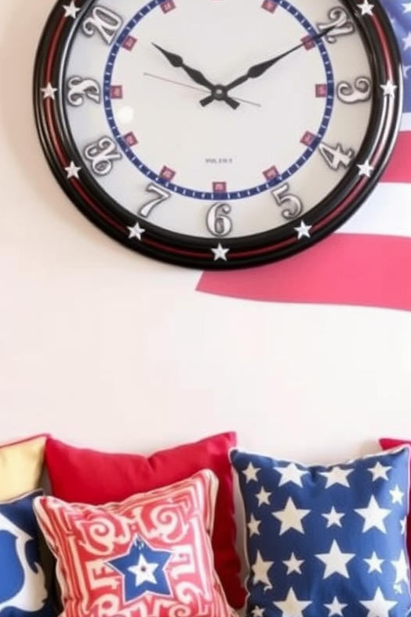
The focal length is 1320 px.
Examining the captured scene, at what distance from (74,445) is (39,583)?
0.39 m

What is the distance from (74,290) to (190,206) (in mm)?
363

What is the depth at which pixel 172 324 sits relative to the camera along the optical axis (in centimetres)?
337

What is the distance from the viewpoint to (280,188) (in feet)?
10.9

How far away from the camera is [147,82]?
331 centimetres

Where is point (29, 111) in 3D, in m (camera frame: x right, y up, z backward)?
(-0.45, 0.50, -3.34)

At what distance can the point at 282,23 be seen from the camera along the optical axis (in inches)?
130

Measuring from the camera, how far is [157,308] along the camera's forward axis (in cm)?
336

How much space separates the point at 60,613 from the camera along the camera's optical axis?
312cm

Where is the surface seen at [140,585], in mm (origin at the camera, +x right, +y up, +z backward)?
(-145, -617, -3020)

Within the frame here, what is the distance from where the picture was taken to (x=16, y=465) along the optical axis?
328 centimetres

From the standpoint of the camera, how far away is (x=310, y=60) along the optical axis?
331 centimetres

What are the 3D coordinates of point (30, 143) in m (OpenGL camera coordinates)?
(-0.44, 0.42, -3.34)

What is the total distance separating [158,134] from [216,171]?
6.8 inches

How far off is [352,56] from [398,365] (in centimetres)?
79

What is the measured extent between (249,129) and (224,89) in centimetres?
12

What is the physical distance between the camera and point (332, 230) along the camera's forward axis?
3.29m

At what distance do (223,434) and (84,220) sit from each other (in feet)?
2.11
